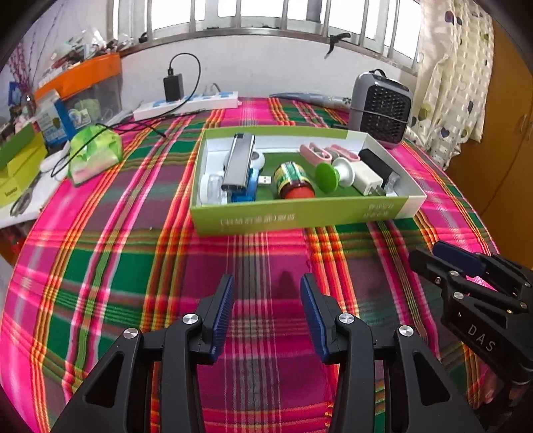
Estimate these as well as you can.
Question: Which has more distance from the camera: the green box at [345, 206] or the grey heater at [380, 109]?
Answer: grey heater

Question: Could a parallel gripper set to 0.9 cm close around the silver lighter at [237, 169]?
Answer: Nope.

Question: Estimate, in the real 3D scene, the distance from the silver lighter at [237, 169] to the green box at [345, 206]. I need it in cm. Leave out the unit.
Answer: 10.0

